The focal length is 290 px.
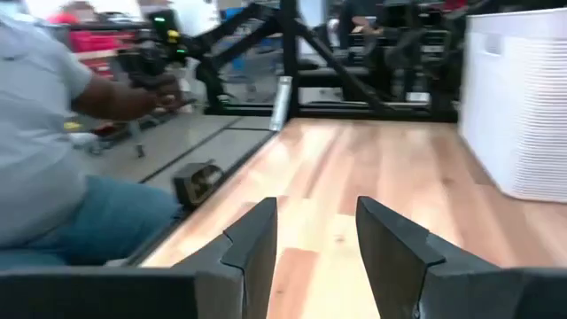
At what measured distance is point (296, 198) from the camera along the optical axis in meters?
0.41

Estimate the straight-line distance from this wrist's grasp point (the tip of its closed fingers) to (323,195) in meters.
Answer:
0.31

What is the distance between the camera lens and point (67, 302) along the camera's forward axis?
0.118 feet

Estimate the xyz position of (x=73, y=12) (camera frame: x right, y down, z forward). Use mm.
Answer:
(-2318, -1603, 3074)

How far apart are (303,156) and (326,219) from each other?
0.20 m

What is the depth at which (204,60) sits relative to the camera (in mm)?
786

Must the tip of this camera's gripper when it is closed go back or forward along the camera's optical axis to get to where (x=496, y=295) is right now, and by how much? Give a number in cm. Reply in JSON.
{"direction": "back", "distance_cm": 6.8}

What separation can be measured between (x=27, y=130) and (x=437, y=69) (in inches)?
33.46

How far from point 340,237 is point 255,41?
659 mm

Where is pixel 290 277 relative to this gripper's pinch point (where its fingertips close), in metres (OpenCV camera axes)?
(-0.009, 0.094, 0.170)

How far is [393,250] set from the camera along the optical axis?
0.07 metres

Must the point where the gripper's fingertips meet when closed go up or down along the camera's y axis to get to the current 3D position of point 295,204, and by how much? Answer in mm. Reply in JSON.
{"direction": "down", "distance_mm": 40}

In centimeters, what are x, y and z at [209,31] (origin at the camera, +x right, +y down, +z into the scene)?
(-21.0, -34.5, 76.0)

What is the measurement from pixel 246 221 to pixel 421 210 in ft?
1.11

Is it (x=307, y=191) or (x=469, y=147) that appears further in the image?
(x=469, y=147)

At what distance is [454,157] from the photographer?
49.5 cm

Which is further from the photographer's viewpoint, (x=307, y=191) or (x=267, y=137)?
(x=267, y=137)

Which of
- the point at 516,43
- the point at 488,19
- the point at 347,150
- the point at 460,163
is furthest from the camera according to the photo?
the point at 347,150

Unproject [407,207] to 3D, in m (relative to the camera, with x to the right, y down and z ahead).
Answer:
(0.153, 0.060, 0.370)

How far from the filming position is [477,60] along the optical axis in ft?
1.38

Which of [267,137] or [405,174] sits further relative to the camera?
[267,137]

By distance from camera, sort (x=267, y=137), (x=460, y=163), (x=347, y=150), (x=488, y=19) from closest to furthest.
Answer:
(x=488, y=19)
(x=460, y=163)
(x=347, y=150)
(x=267, y=137)

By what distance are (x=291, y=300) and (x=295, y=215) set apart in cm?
12.8

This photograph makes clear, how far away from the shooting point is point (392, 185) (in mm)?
423

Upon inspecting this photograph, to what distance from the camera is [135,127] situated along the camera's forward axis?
3108 millimetres

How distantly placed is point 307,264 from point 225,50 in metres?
0.69

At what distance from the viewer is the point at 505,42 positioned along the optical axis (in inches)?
13.52
